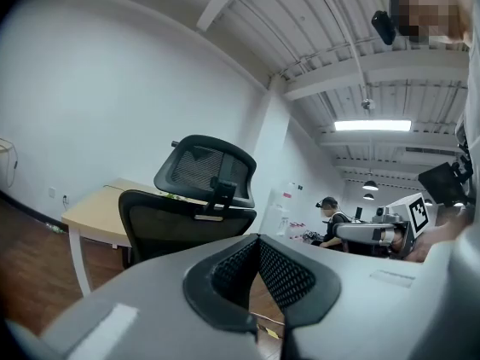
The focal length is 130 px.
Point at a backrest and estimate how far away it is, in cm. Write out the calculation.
Position in the image: (201, 161)
Edges: (202, 201), (217, 139)
Apparent span = √((217 − 202)² + (201 − 139)²) = 64 px
True span ≈ 18.3 cm
Depth = focal length × true span / apparent span = 130 × 18.3 / 64 = 37.2 cm
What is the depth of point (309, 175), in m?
3.13
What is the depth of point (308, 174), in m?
3.09
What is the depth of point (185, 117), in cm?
124.4
